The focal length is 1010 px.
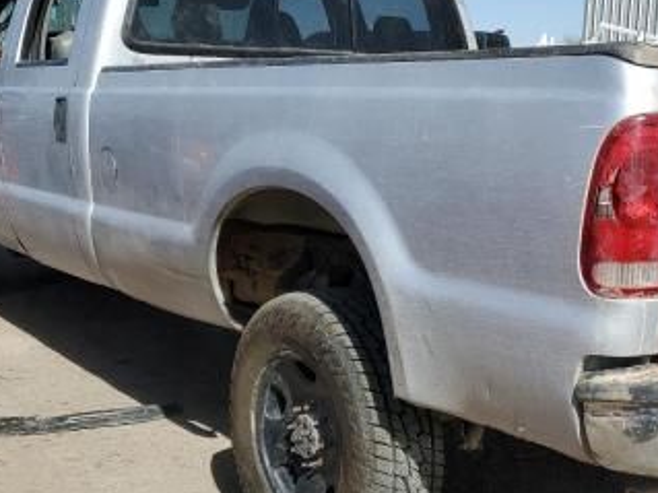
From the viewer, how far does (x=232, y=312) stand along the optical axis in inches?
139

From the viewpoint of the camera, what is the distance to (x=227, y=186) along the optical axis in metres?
3.13

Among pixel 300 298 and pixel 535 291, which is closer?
pixel 535 291

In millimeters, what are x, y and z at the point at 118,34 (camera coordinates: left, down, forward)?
(812, -829, 4084)

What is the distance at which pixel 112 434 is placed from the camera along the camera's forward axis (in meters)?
4.26

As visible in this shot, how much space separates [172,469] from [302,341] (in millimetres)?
1286

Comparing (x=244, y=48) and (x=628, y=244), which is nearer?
(x=628, y=244)

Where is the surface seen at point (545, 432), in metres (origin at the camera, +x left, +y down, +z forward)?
(-0.48, 0.41, 2.18)

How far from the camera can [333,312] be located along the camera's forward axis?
9.20 feet

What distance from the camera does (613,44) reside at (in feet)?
6.59

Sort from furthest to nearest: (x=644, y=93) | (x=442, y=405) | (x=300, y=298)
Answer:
(x=300, y=298) > (x=442, y=405) > (x=644, y=93)

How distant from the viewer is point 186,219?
3407 mm

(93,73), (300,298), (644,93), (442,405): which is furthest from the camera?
(93,73)

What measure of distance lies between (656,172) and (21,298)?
5.58m

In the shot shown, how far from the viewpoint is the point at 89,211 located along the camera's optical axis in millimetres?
4063

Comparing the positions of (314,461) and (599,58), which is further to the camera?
(314,461)

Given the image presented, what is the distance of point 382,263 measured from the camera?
2513mm

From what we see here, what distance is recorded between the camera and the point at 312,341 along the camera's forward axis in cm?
280

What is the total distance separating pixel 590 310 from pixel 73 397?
3289 millimetres

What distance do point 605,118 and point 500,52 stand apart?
14.6 inches

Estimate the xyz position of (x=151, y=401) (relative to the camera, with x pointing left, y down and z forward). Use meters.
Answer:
(0.80, 0.71, 4.71)

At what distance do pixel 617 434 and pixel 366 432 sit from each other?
80cm

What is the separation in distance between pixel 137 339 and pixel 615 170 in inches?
165
